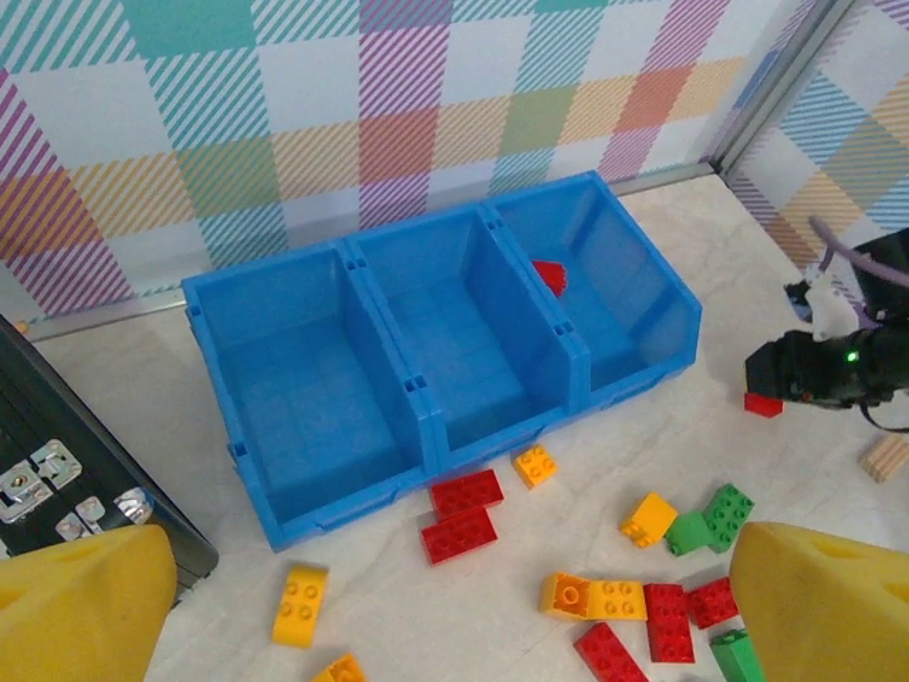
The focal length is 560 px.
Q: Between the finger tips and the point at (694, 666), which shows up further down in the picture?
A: In the picture, the point at (694, 666) appears further down.
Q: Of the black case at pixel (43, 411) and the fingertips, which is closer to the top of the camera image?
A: The black case at pixel (43, 411) is nearer the top of the camera image than the fingertips.
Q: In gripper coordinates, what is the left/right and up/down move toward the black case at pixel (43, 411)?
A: It's 23.0 centimetres to the left and 10.1 centimetres down.
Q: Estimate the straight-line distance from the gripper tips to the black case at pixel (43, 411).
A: 32.0 centimetres from the fingertips.
